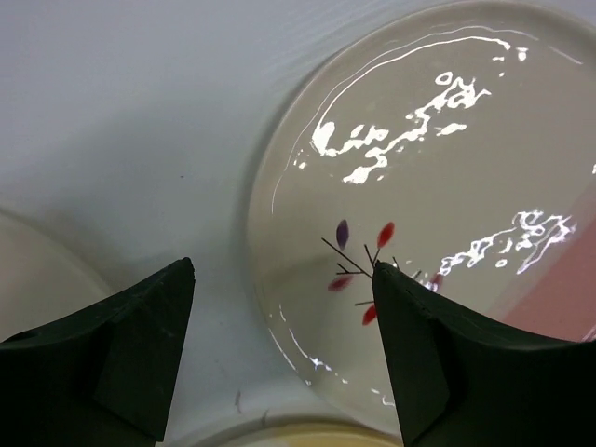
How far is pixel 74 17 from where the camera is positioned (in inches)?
5.86

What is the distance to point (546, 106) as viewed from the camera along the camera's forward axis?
0.565 feet

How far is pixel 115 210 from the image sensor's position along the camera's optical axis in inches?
6.39

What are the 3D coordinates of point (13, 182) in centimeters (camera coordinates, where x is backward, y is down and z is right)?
(-15.7, -1.8, -12.5)

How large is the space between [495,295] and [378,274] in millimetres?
88

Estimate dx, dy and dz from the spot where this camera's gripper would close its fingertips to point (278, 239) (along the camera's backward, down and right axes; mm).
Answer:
(-22, -11, -4)

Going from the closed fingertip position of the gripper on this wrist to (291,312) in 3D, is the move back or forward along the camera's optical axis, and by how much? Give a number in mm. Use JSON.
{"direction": "forward", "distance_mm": 28}

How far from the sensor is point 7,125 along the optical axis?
0.502 feet

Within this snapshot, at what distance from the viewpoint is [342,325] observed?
18.1 centimetres

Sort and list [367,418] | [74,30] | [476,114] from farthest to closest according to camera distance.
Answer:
[367,418]
[476,114]
[74,30]

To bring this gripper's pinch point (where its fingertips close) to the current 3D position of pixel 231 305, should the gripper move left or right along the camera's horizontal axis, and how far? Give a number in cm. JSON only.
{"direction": "left", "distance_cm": 2.7}

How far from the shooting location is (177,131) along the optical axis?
0.159 meters

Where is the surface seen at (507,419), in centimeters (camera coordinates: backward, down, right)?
(-5.9, 3.2, 3.4)

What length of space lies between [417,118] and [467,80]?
29 mm

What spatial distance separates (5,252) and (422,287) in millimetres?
173

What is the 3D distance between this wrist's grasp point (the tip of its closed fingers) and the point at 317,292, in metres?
0.035

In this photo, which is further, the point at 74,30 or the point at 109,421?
the point at 74,30

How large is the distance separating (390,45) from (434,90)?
1.13 inches

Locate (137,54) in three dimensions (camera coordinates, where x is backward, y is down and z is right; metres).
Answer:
(-0.153, -0.072, -0.070)

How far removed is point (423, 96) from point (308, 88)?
5.3cm

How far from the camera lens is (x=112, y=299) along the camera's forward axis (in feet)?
0.331

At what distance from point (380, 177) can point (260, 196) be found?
0.185 ft

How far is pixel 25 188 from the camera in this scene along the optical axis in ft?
0.516

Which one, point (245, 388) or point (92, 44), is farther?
point (245, 388)

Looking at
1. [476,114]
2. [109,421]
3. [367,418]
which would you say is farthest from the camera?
[367,418]

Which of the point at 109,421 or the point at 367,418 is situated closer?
the point at 109,421

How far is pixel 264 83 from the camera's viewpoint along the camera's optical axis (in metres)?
0.160
